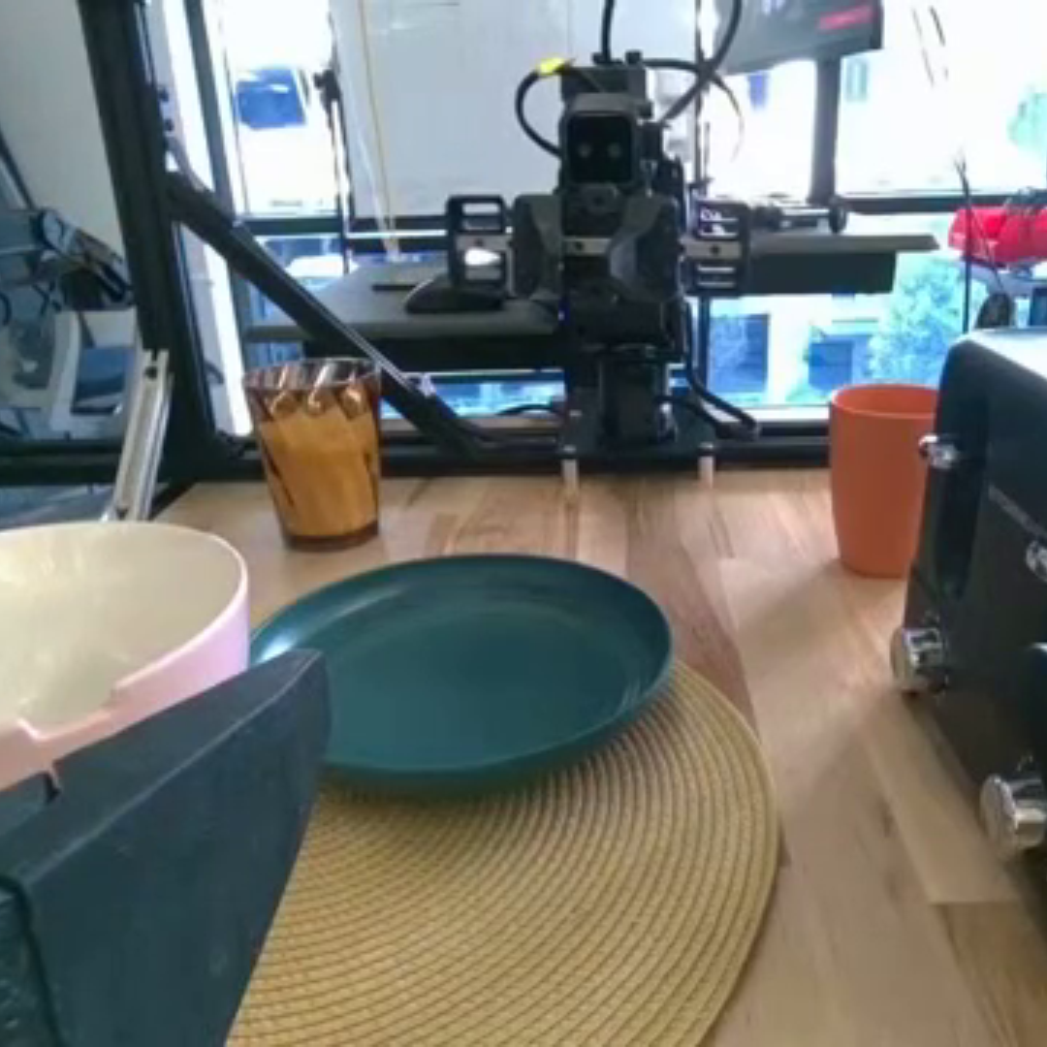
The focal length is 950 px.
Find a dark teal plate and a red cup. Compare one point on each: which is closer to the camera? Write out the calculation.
Dark teal plate: pixel (495, 652), depth ≈ 47.5 cm
Red cup: pixel (876, 411), depth ≈ 55.9 cm
Depths: 47.5 < 55.9
Closer to the camera: dark teal plate
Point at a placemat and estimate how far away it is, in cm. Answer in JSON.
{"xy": [533, 914], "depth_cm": 31.8}
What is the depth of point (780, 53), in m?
1.139
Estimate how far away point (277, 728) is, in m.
0.092
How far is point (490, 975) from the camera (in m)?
0.293
